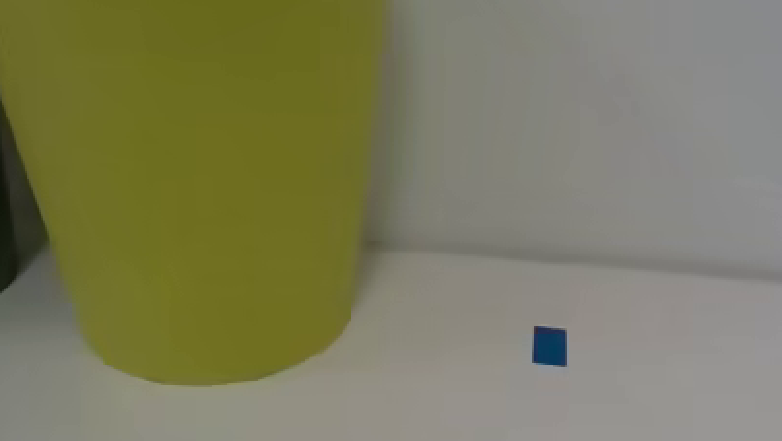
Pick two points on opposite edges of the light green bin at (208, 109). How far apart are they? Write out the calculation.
Actual size ≈ 16.5 cm
Edge pixels: (8, 119), (374, 128)
Apparent size = √((374 - 8)² + (128 - 119)²) = 366 px
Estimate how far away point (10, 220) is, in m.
0.46
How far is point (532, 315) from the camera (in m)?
0.46
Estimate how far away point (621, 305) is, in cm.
47.7
